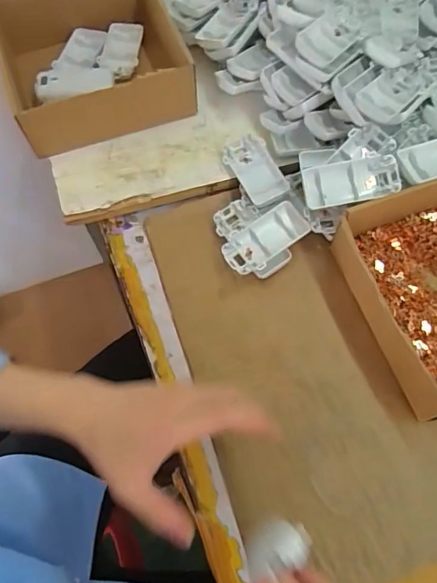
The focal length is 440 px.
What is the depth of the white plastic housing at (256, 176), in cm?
51.6
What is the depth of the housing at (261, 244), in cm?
48.6
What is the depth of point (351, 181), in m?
0.45
